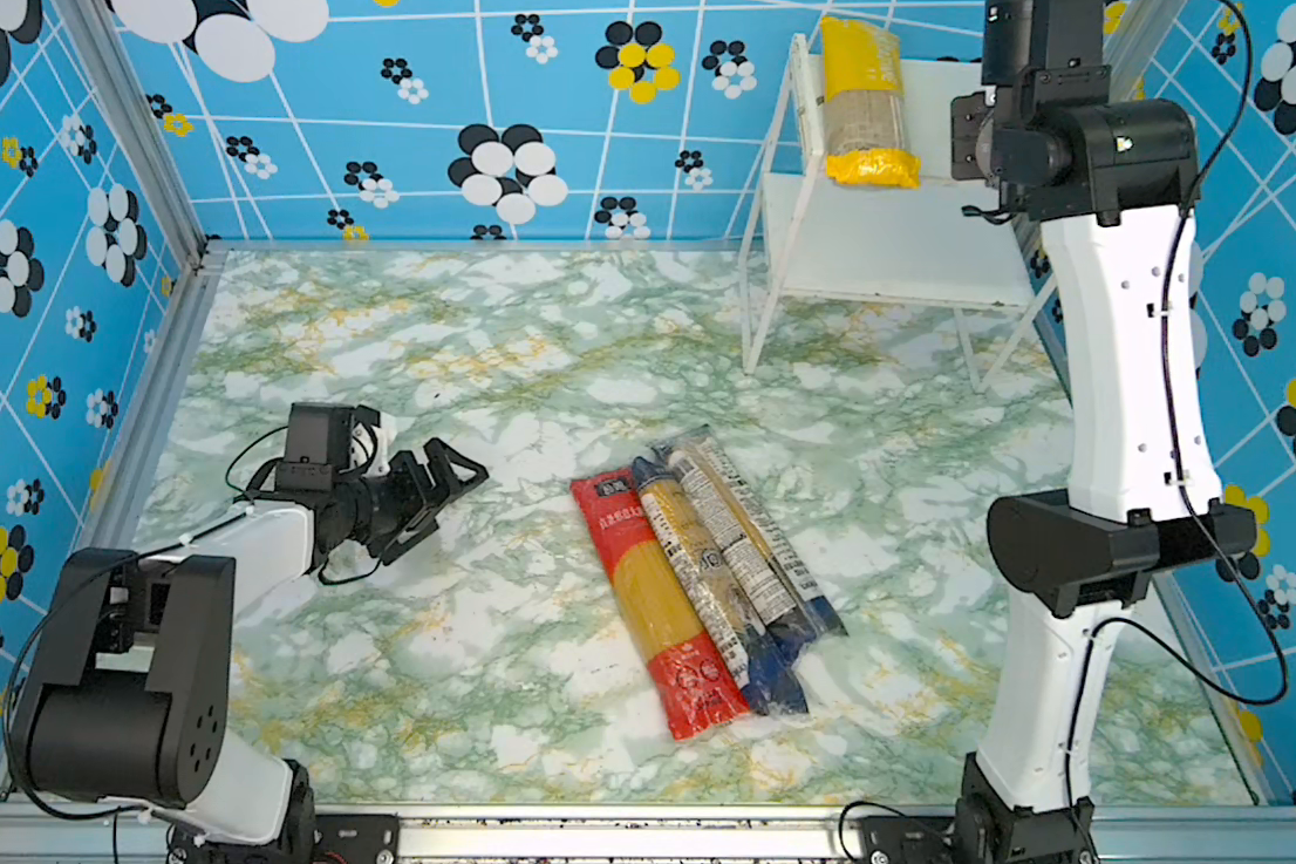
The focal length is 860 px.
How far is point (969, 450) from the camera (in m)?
1.015
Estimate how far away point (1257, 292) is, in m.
0.849
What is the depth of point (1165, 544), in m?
0.548
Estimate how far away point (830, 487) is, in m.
0.987
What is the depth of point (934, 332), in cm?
112.8
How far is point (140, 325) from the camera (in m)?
1.151
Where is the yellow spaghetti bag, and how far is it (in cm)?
(866, 142), 80.0 cm
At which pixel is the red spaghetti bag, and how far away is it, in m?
(682, 664), 0.825 m
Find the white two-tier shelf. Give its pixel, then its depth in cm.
(892, 249), 104.3 cm
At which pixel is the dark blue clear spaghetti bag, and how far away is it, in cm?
(744, 635), 83.2 cm
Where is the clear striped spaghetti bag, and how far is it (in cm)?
(769, 576), 88.6 cm
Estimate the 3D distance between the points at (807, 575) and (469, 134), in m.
0.673
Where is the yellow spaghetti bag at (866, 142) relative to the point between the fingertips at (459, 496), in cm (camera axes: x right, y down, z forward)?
39.0, -35.3, -12.7
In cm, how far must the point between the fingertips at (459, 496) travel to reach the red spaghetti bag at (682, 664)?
28.3
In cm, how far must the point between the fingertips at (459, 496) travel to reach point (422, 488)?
10.2
